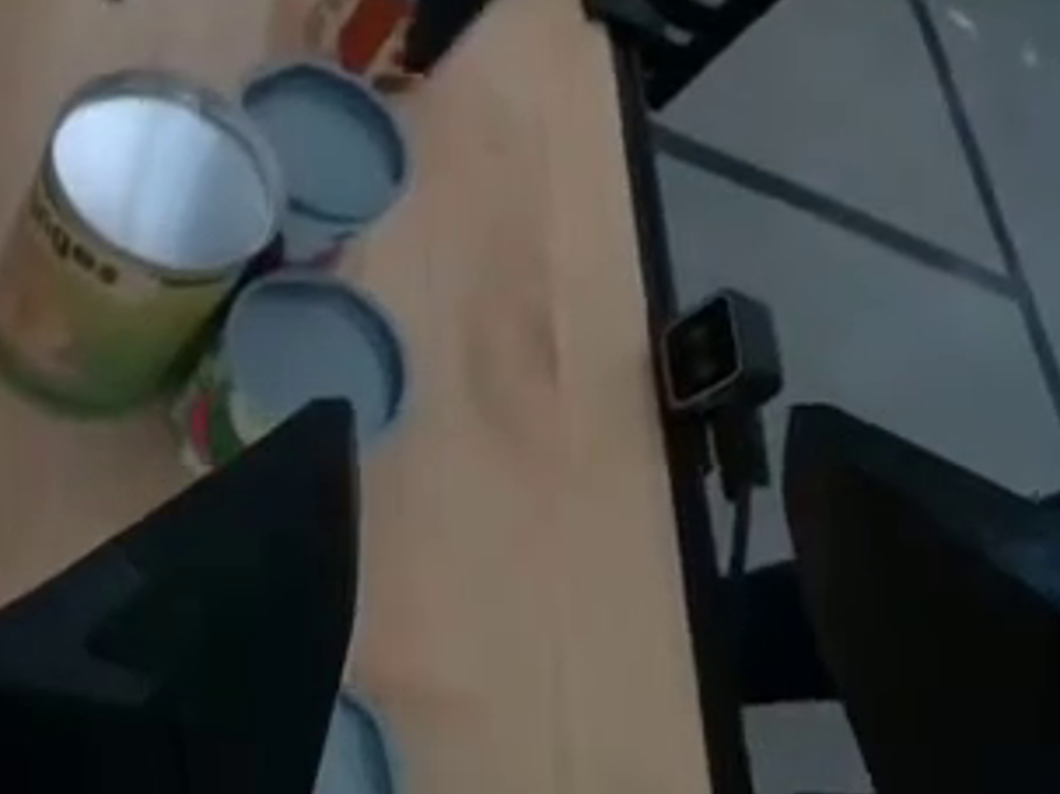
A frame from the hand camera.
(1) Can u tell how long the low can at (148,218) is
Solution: 11.1 centimeters
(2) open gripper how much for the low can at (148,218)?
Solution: 5.8 centimeters
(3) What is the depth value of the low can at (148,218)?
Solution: 30.8 centimeters
